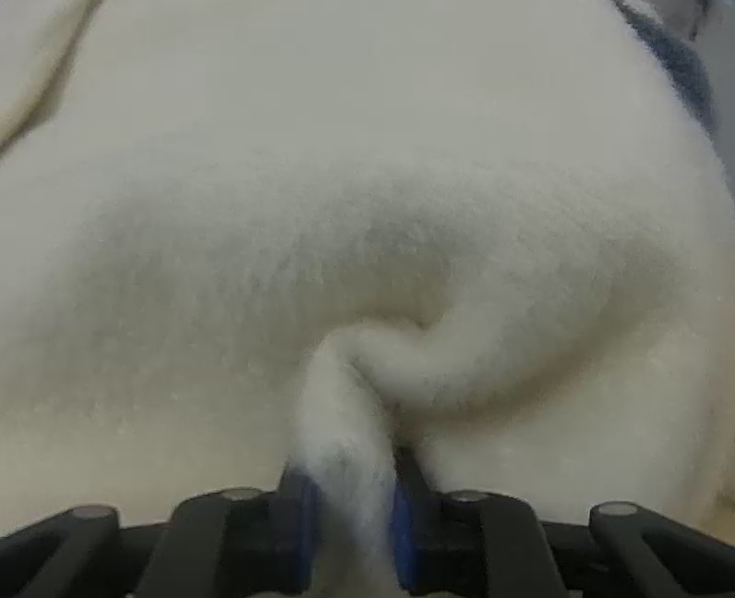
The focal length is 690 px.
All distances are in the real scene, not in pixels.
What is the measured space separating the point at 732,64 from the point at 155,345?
250mm

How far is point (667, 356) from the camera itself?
0.127 metres

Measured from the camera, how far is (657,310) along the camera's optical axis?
131 millimetres

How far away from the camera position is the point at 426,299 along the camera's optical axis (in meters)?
0.132

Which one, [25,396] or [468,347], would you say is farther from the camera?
[25,396]

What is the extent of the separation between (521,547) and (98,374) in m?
0.100

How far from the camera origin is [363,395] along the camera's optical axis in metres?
0.124

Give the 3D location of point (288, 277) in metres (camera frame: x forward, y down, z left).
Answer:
(0.133, -0.004, 0.015)

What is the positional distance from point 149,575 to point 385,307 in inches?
2.94

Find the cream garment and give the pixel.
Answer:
(247,148)

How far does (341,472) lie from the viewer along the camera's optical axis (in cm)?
11.4

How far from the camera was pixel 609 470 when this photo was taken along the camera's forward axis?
11.9 cm

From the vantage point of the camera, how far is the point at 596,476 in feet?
0.388

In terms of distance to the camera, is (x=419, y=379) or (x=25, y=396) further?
(x=25, y=396)

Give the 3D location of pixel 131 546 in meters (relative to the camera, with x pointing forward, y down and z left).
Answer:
(0.086, 0.034, 0.032)

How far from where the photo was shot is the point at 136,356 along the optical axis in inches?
5.54

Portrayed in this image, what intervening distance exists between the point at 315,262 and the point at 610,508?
0.071 meters
